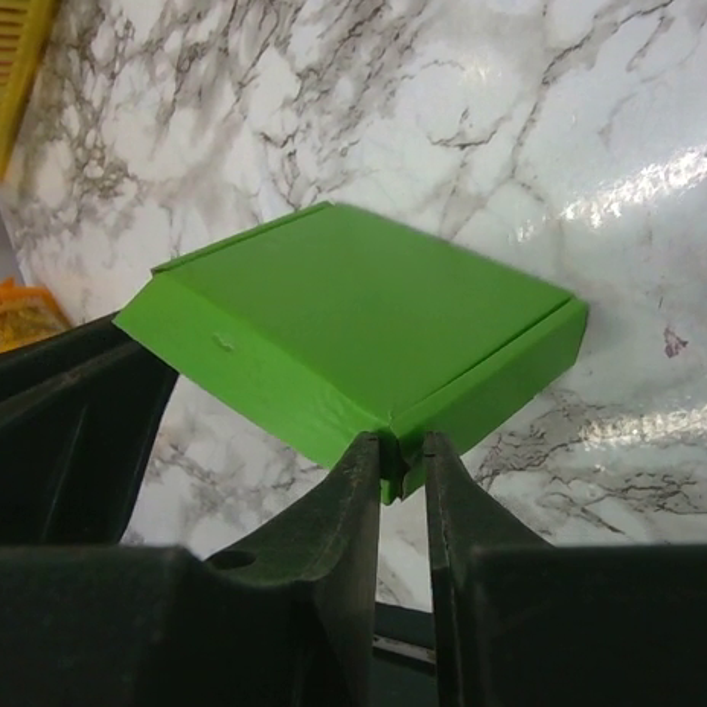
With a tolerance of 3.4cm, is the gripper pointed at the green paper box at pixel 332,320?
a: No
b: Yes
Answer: b: Yes
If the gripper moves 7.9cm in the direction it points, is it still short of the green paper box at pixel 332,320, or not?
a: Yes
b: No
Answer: b: No
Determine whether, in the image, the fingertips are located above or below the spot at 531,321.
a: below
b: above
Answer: a: below
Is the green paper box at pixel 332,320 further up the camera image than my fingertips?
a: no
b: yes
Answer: b: yes
